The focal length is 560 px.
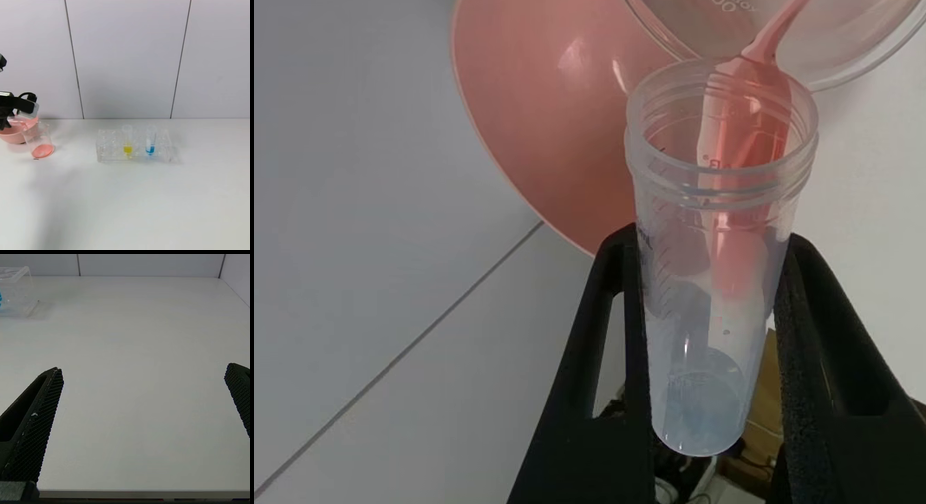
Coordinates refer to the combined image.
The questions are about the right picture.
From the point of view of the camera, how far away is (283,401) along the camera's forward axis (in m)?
0.335

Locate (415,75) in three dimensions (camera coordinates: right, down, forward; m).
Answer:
(-0.093, -0.096, 0.320)

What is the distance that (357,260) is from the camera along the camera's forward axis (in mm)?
338

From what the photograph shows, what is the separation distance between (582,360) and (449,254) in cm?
31.8

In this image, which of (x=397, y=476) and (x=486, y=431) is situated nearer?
(x=397, y=476)

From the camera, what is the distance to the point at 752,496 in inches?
101.51

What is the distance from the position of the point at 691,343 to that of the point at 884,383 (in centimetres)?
4.8

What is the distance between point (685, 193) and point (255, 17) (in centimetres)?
23.3

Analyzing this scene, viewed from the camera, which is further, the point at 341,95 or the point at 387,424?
the point at 387,424

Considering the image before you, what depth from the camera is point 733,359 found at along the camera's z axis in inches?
4.84

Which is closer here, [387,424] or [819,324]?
[819,324]

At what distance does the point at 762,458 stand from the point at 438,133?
2.303 meters

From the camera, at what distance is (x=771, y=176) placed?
0.301ft

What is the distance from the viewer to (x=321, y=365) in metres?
0.347

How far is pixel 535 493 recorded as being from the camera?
7.0 centimetres

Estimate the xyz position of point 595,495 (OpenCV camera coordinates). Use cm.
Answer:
(0.1, 3.0, 6.9)

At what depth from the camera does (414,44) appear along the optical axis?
31.2 centimetres
